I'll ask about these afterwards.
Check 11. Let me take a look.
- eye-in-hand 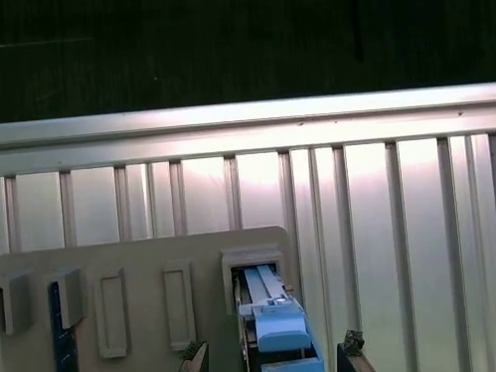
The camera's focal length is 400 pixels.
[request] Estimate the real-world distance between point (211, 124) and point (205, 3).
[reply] 95.0 cm
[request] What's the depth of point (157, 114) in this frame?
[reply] 28.2 cm
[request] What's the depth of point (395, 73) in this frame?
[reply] 112.6 cm
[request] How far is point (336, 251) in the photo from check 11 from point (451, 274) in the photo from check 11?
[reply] 8.7 cm
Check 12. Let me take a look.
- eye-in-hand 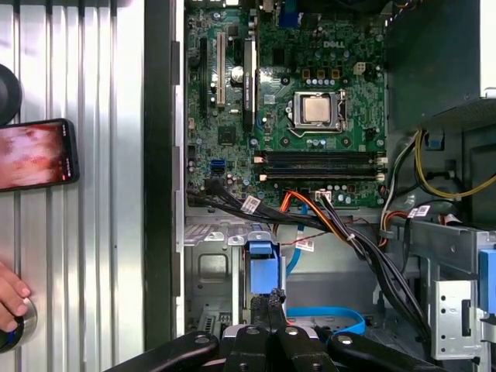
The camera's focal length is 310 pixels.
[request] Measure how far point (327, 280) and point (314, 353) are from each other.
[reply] 32.6 cm
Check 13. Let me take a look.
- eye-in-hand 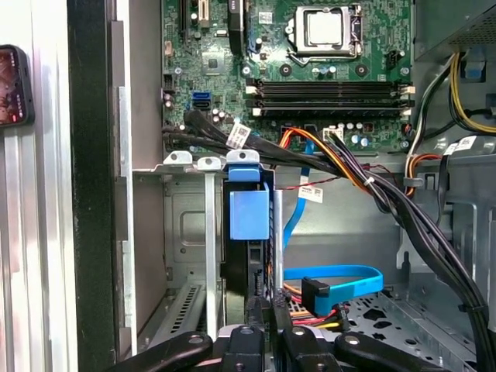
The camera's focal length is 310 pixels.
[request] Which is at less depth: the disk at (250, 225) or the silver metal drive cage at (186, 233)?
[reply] The disk
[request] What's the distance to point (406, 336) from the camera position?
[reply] 23.8 cm
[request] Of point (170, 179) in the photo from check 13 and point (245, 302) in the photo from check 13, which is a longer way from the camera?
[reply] Point (170, 179) in the photo from check 13
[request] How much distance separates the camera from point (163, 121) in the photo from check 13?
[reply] 29.7 cm
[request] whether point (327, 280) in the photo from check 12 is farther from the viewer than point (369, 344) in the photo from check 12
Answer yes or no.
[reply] Yes
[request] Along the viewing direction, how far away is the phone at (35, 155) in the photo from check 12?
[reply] 36.7 cm
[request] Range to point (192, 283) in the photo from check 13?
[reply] 31.3 cm
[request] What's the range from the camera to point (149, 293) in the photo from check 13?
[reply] 24.5 cm
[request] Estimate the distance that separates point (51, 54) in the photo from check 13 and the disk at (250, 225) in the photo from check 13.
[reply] 29.6 cm
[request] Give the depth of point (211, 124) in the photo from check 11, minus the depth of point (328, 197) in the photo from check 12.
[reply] -6.7 cm
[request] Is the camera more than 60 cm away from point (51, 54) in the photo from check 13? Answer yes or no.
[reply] No
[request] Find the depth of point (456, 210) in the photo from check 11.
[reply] 29.0 cm
